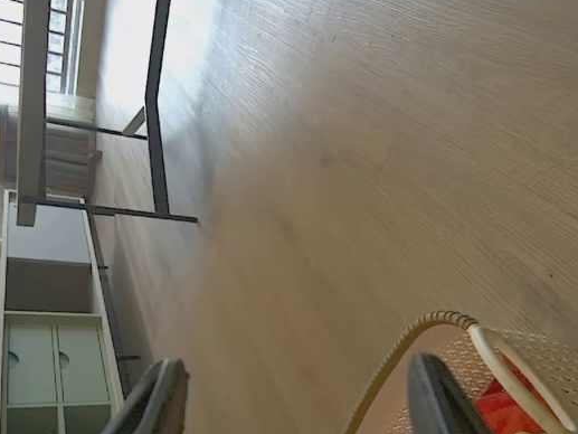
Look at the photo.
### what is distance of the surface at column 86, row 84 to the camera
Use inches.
~146.5 inches

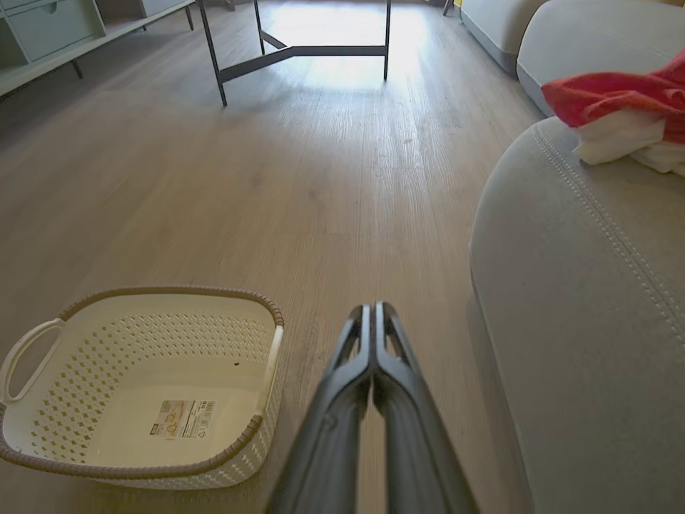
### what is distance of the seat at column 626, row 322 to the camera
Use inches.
~9.1 inches

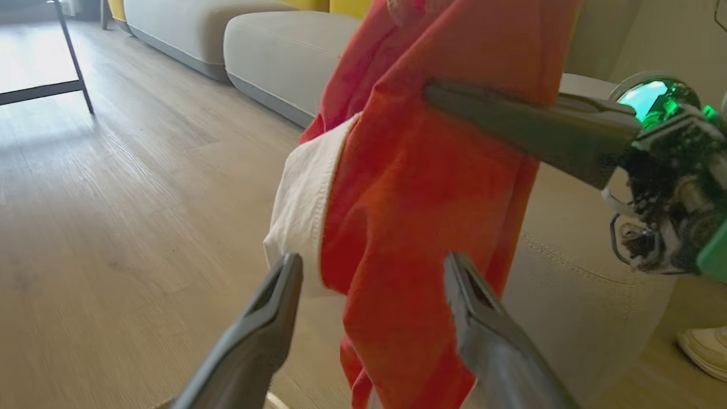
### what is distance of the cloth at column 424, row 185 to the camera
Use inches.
~5.9 inches

